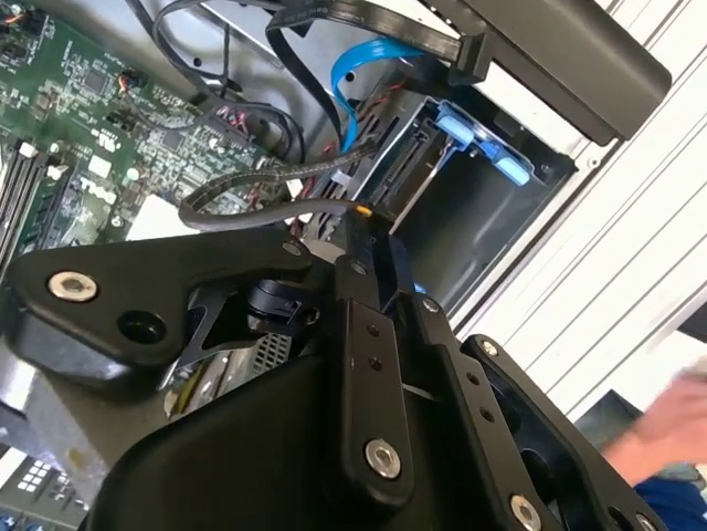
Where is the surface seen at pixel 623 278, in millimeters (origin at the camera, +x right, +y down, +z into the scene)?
(249, 13, 398)

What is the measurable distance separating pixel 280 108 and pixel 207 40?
0.214ft

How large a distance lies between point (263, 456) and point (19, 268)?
0.048 meters

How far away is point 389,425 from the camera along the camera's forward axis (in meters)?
0.072

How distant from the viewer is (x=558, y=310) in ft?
1.345

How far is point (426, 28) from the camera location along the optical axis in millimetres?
137

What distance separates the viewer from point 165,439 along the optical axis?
6.0 cm

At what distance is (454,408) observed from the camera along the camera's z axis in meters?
0.085

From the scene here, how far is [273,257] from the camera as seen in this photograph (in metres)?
0.107

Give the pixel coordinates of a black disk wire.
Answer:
(275, 177)

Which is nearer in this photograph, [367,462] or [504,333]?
[367,462]

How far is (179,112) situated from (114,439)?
282 mm

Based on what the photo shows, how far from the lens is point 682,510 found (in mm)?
693

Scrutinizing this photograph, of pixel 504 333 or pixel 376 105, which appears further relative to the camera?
pixel 504 333

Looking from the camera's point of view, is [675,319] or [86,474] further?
[675,319]

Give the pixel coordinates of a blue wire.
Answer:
[338,76]

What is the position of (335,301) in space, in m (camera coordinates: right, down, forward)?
(-0.004, 0.009, 0.106)

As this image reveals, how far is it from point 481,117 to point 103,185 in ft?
0.897

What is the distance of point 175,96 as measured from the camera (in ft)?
0.970
